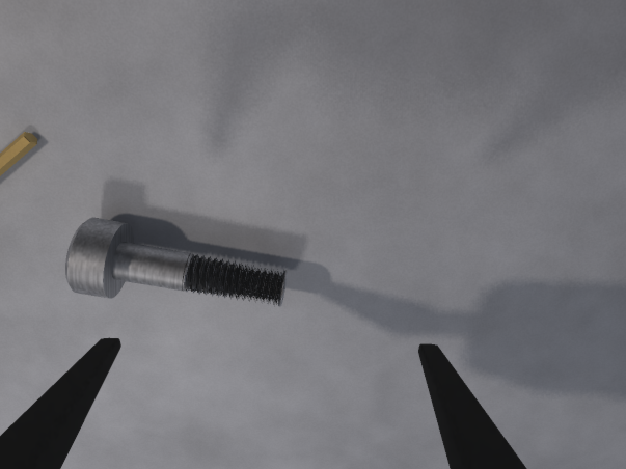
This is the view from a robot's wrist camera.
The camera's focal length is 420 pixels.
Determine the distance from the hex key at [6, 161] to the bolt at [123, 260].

Measured in 3D, the distance from the hex key at [6, 161] to the bolt at [123, 260] is 5.8 centimeters.

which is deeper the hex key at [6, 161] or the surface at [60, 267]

In this photo, of the hex key at [6, 161] and the surface at [60, 267], the more distant one is the surface at [60, 267].

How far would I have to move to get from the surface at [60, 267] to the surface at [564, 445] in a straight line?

In the real scene, the surface at [60, 267] and the surface at [564, 445] are separated by 28.5 centimeters, point to point.

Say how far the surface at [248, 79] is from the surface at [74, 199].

The straight-line distance between the surface at [248, 79] and the surface at [74, 199] is 8.8 centimeters.

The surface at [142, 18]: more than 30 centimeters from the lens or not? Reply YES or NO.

NO

